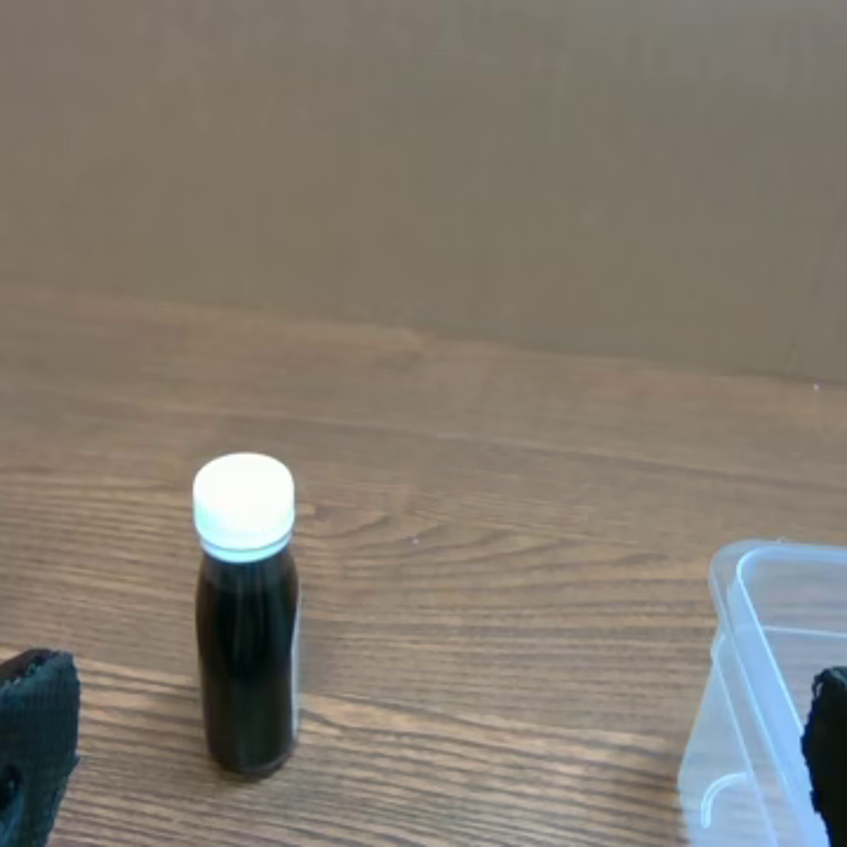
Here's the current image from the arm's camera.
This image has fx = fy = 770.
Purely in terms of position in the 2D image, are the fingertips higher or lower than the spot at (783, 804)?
higher
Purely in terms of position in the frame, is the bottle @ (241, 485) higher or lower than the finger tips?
higher
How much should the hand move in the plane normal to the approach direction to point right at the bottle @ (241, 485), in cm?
5.9 cm left, 4.5 cm down
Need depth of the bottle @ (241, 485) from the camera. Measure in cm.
22.9 cm
